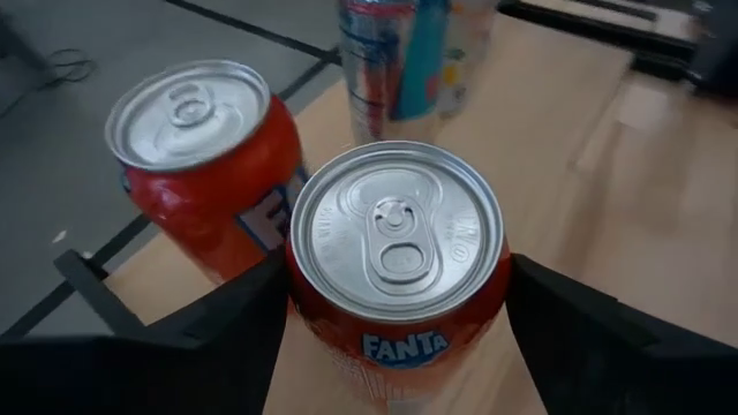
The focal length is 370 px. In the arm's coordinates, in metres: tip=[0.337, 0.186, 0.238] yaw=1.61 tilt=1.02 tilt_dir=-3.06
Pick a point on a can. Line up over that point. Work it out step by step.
Can: pixel (396, 235)
Where the gripper would land: (406, 276)
Offset right in the picture ~ -0.003 m
Offset up in the picture ~ 0.000 m
Picture right, in the arm's axes = (cos(yaw), sin(yaw)) = (cos(1.61), sin(1.61)) = (-0.039, 0.999)
Picture up, in the arm's axes = (-sin(yaw), cos(yaw)) = (-0.999, -0.039)
Move = offset right * picture right + offset up * picture up = -0.003 * (-0.039, 0.999) + 0.000 * (-0.999, -0.039) = (0.000, -0.003) m
Target = tip + move = (0.337, 0.186) + (0.000, -0.003) = (0.337, 0.183) m
Length of the move = sqrt(0.000**2 + (-0.003)**2) = 0.003 m
Lined up before the move (within 0.02 m)? 0.003 < 0.02, so yes
